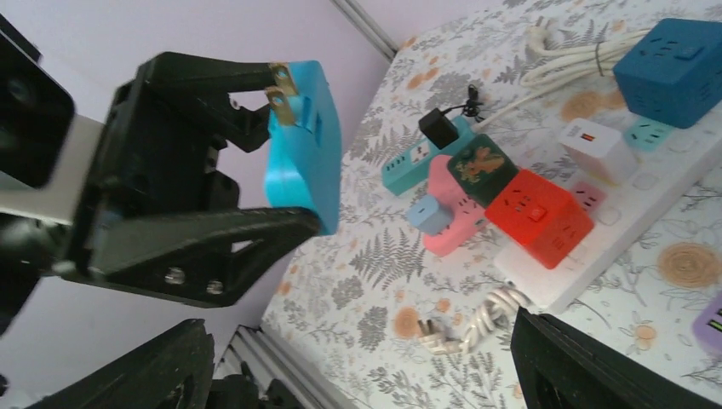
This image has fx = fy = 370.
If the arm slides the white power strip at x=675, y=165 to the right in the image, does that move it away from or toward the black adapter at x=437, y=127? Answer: away from
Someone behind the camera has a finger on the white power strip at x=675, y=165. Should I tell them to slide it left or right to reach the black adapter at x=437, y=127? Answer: left
